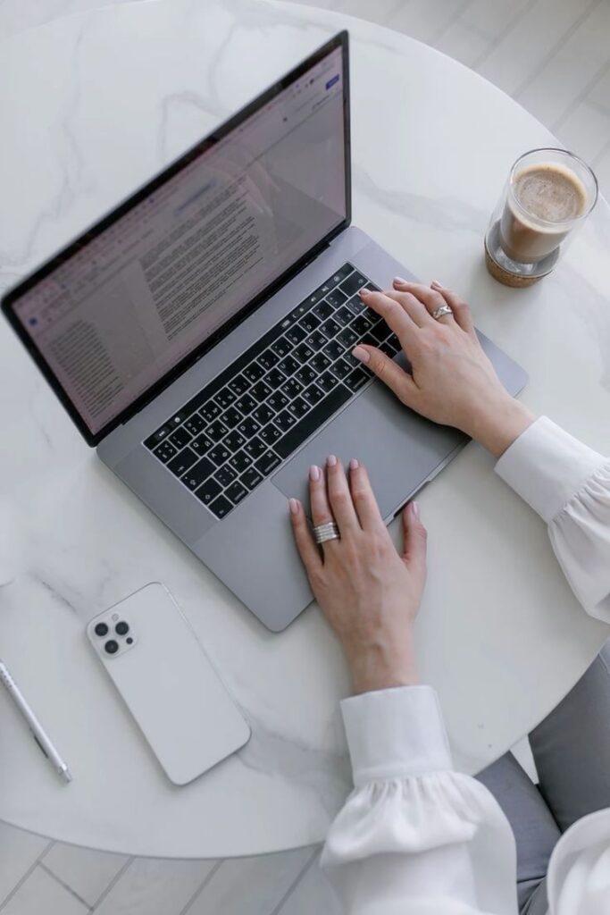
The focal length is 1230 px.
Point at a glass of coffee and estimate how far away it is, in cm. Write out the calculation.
Location: (538, 215)
Endpoints: (501, 281), (572, 153)
Apparent size = √((572 − 501)² + (281 − 153)²) = 146 px
Real size ≈ 13.9 cm
Distance from the camera = focal length × real size / apparent size = 1230 × 13.9 / 146 = 117.1 cm
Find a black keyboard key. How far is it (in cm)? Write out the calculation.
Location: (312, 421)
Endpoints: (277, 453), (346, 389)
Apparent size = √((346 − 277)² + (453 − 389)²) = 94 px
Real size ≈ 8.6 cm
Distance from the camera = focal length × real size / apparent size = 1230 × 8.6 / 94 = 112.5 cm
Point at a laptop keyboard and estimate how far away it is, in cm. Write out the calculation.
Location: (273, 395)
Endpoints: (184, 483), (376, 288)
Apparent size = √((376 − 184)² + (483 − 288)²) = 274 px
Real size ≈ 25.1 cm
Distance from the camera = focal length × real size / apparent size = 1230 × 25.1 / 274 = 112.7 cm
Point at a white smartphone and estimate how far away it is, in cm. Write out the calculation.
Location: (167, 683)
Endpoints: (121, 600), (213, 765)
Apparent size = √((213 − 121)² + (765 − 600)²) = 189 px
Real size ≈ 16.0 cm
Distance from the camera = focal length × real size / apparent size = 1230 × 16.0 / 189 = 104.1 cm
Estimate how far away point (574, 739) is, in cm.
118.8
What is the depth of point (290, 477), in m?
1.11
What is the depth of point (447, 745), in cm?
102.5
